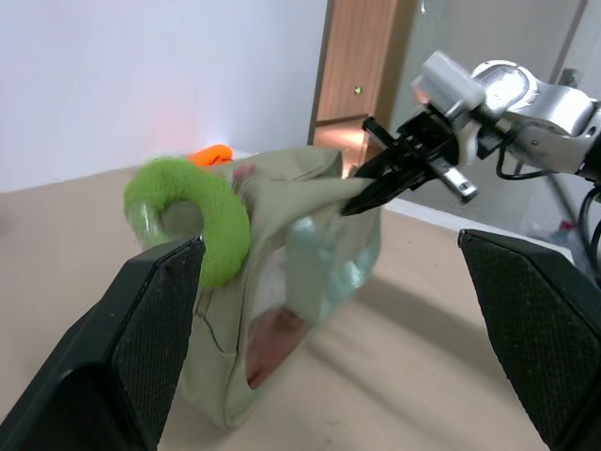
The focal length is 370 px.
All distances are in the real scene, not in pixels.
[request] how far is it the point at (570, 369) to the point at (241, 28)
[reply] approx. 96.5 centimetres
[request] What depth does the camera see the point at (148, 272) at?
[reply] approx. 7.3 centimetres
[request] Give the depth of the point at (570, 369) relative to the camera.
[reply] approx. 6.2 centimetres
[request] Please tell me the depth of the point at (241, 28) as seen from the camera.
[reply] approx. 86.6 centimetres
